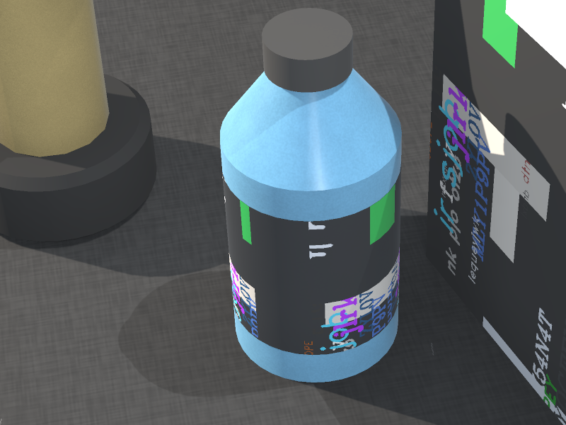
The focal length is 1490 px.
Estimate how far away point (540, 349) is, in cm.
53.4
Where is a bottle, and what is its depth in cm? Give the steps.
Position in the image: (313, 205)
Edges: (224, 195), (400, 195)
Size in the image = 400 - 224 = 176 px
Real size ~ 6.2 cm
Depth = focal length * real size / size in the image = 1490 * 6.2 / 176 = 52.5 cm
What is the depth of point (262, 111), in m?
0.499
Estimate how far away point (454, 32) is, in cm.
51.8
